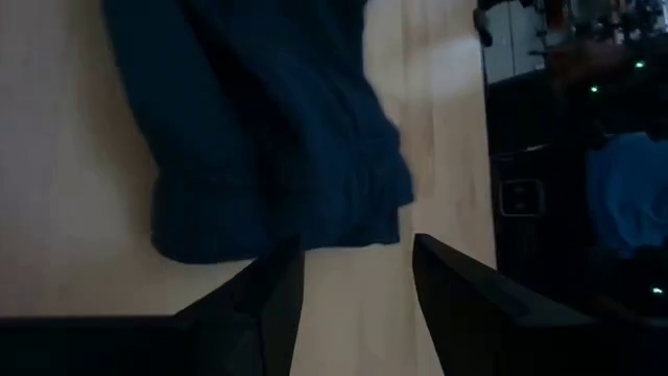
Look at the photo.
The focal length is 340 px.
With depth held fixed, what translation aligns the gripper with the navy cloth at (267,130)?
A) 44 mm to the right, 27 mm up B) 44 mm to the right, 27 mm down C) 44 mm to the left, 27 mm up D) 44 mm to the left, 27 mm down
C) 44 mm to the left, 27 mm up
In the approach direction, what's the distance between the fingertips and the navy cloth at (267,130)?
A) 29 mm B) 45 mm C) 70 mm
C) 70 mm
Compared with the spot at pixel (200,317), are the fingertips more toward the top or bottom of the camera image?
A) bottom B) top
B) top
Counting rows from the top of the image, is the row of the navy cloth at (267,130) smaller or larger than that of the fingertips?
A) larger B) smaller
B) smaller
